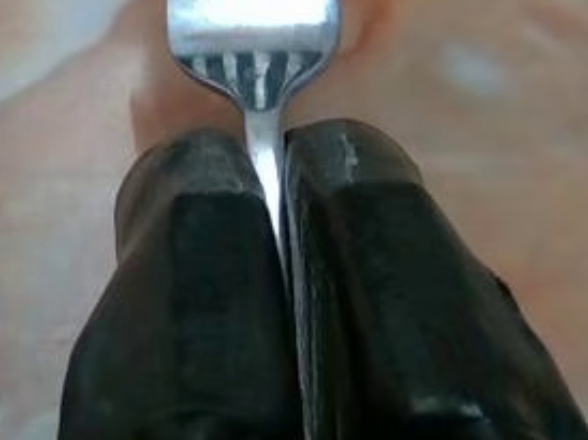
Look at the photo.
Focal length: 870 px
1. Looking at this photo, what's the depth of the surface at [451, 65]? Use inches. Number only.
6
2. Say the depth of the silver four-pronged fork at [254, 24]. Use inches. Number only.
5
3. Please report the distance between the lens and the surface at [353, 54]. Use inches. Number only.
6
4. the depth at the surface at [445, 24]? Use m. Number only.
0.16
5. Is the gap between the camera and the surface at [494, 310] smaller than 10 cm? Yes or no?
Yes
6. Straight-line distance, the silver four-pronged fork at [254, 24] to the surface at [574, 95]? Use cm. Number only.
6
